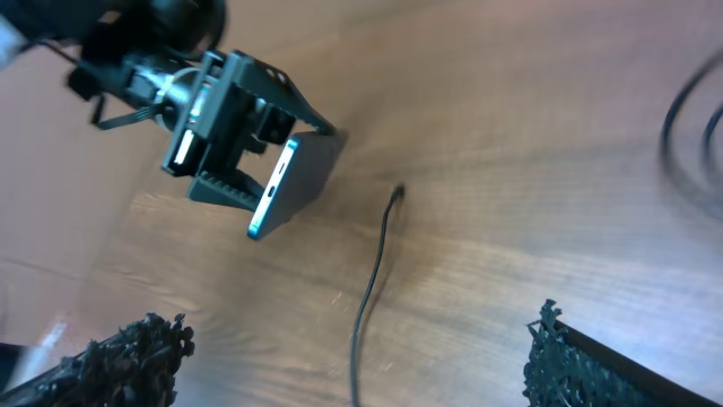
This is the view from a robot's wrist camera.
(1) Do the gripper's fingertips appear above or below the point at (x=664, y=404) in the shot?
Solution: above
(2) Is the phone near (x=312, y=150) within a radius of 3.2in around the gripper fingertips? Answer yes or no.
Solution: no
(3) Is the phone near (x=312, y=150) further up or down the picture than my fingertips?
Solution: up
